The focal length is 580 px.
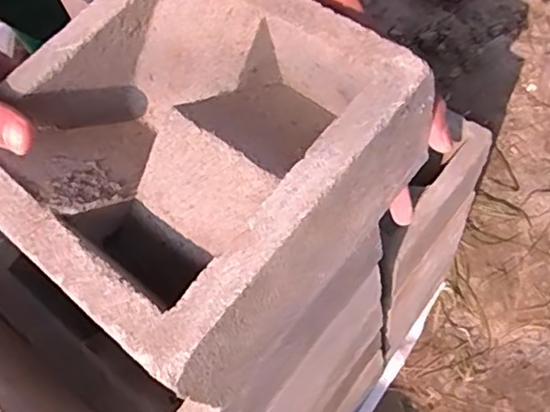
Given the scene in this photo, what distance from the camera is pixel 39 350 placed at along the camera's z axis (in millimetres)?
386

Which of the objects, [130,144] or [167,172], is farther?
[130,144]

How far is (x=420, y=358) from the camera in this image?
925 millimetres

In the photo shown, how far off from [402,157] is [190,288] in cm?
14.7

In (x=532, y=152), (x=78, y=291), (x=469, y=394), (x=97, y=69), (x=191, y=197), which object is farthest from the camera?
(x=532, y=152)

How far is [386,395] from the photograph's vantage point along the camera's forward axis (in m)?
0.91

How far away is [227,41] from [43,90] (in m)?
0.11

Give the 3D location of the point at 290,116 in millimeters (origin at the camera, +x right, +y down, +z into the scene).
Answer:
(9, -55, 352)

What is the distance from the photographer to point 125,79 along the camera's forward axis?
15.21 inches

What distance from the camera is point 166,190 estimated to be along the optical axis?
324 mm

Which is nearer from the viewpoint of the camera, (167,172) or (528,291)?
(167,172)

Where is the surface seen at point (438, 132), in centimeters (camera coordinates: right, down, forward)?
(10.0, -4.5, 34.8)

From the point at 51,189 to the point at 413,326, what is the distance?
0.73 m

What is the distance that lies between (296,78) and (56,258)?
0.18 m

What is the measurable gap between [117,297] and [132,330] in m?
0.02

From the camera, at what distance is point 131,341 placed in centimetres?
26.4

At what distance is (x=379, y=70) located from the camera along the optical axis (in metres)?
0.30

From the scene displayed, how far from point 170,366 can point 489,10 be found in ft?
4.53

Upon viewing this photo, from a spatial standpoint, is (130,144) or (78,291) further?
(130,144)

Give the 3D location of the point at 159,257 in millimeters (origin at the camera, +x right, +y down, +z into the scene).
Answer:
(-63, 28, 329)

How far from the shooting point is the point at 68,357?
1.238 ft

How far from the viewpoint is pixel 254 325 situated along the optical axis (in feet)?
0.98

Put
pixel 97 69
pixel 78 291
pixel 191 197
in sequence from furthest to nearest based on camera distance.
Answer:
pixel 97 69 → pixel 191 197 → pixel 78 291
